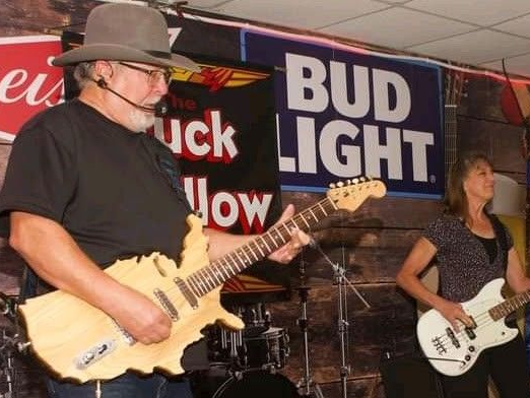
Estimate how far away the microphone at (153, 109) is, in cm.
264.8
